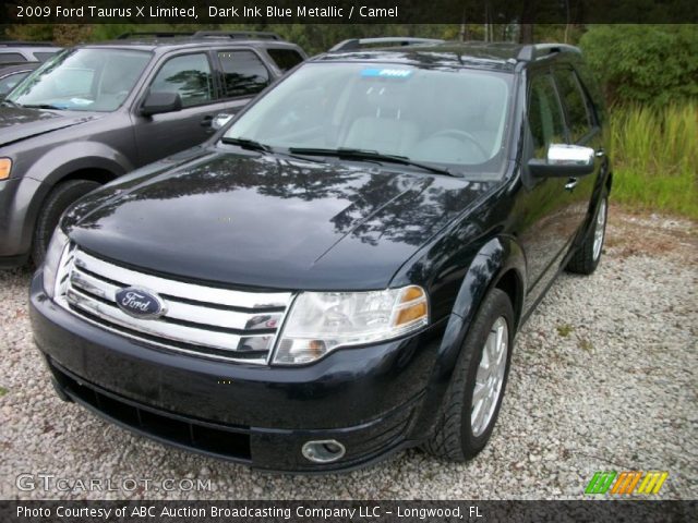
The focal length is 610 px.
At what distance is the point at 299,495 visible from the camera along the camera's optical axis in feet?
8.25

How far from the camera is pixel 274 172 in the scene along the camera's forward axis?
9.55ft

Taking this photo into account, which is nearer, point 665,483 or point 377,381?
point 377,381

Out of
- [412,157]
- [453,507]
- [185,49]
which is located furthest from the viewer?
[185,49]

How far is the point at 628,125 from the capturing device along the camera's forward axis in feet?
28.0

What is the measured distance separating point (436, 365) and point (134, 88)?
4.04m

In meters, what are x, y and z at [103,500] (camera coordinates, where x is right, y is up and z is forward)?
(-0.99, -0.97, 2.45)

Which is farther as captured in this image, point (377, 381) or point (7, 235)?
point (7, 235)

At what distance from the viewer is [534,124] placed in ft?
10.6

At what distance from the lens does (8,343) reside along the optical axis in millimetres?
3613

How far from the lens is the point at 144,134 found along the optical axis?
502cm

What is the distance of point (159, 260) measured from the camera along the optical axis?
214 cm

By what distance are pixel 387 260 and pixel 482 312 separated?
0.57 m

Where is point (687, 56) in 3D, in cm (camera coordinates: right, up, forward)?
(491, 298, 880)

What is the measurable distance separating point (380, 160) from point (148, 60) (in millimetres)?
3275

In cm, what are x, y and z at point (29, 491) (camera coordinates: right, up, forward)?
(-130, -94, 248)

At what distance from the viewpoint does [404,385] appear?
2.11 m

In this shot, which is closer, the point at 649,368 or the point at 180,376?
the point at 180,376

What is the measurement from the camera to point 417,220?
2.40 m

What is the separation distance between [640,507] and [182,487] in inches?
75.4

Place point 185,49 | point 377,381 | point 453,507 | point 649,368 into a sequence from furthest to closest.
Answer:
1. point 185,49
2. point 649,368
3. point 453,507
4. point 377,381

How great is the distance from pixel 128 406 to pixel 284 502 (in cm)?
74

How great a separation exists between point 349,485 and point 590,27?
10.3 meters
